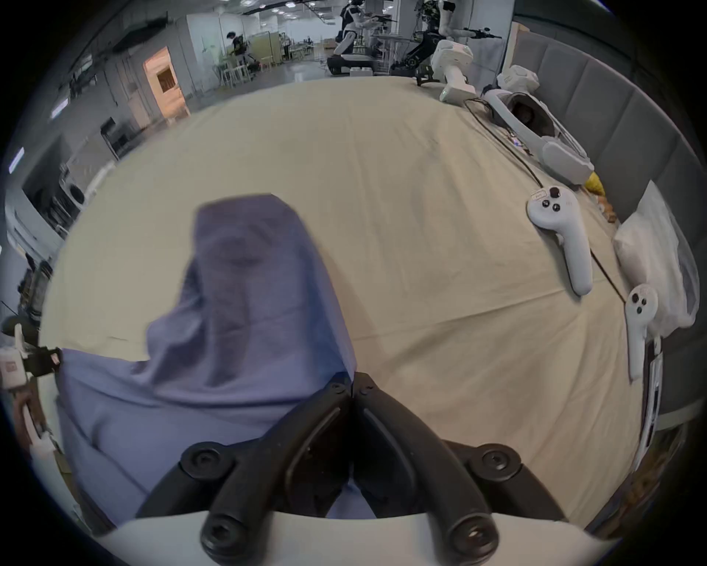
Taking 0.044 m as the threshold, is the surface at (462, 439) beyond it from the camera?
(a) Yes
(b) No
(a) Yes
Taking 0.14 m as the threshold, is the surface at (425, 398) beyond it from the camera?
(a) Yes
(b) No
(b) No
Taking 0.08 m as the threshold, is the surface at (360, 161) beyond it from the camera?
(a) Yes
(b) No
(a) Yes
